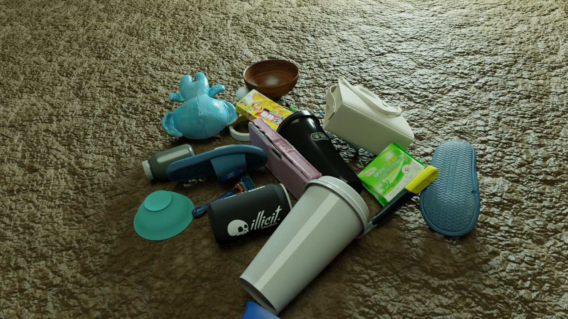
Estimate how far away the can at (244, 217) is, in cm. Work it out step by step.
Opposite edges: (210, 225), (289, 199)
Physical size across the line of sight ≈ 15.3 cm
Size in the image = √((289 − 210)² + (225 − 199)²) = 83 px
Focal length ≈ 410 px
Distance = focal length × physical size ÷ size in the image = 410 × 15.3 ÷ 83 = 75.6 cm
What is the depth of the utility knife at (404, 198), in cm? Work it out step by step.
Opposite edges: (364, 233), (436, 168)
Physical size across the line of sight ≈ 17.9 cm
Size in the image = √((436 − 364)² + (233 − 168)²) = 97 px
Distance = focal length × physical size ÷ size in the image = 410 × 17.9 ÷ 97 = 75.7 cm
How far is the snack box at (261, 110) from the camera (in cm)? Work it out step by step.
Opposite edges: (241, 99), (280, 123)
Physical size across the line of sight ≈ 11.1 cm
Size in the image = √((280 − 241)² + (123 − 99)²) = 46 px
Distance = focal length × physical size ÷ size in the image = 410 × 11.1 ÷ 46 = 98.9 cm
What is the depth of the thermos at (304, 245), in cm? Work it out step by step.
Opposite edges: (354, 189), (250, 294)
Physical size across the line of sight ≈ 24.4 cm
Size in the image = √((354 − 250)² + (294 − 189)²) = 148 px
Distance = focal length × physical size ÷ size in the image = 410 × 24.4 ÷ 148 = 67.6 cm
